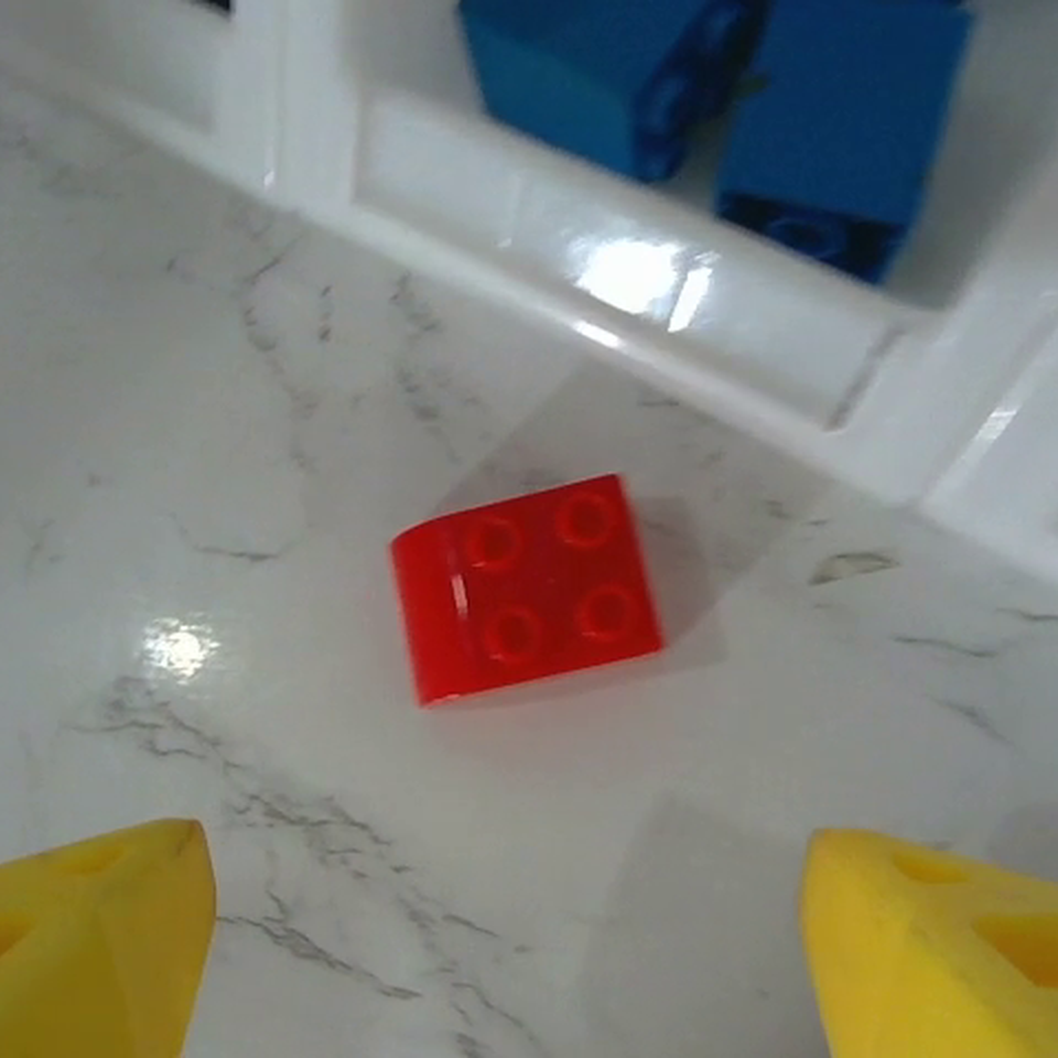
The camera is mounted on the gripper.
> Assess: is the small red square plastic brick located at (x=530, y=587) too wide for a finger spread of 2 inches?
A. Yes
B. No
B. No
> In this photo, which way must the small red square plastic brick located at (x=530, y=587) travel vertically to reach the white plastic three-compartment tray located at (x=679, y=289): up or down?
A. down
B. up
B. up
